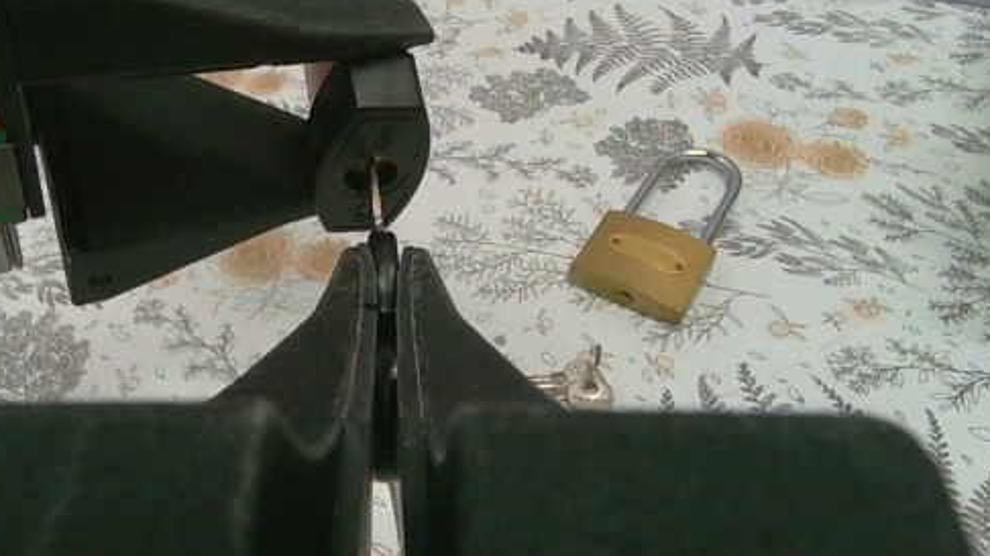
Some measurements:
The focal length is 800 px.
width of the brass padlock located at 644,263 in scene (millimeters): 51
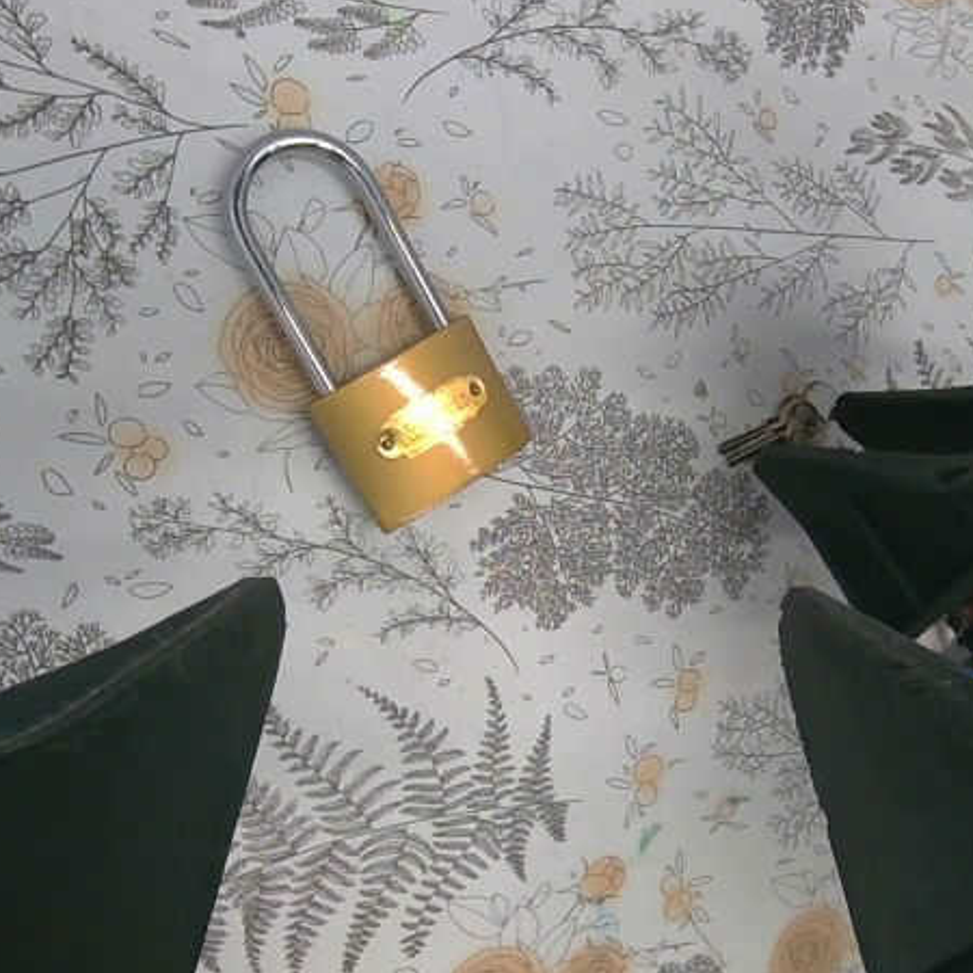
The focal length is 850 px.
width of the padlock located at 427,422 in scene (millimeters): 46
